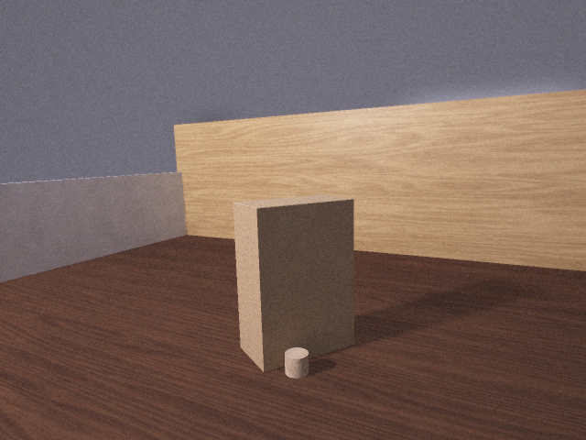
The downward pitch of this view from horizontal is 9 deg.
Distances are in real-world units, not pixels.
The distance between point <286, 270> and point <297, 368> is 11 cm.
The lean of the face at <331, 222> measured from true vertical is 0 deg.
